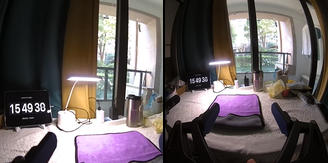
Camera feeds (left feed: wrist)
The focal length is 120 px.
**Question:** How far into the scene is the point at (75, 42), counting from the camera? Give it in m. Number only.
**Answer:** 0.597

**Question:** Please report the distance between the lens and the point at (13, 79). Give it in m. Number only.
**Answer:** 0.612

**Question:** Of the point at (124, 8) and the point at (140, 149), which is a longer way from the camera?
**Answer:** point at (124, 8)

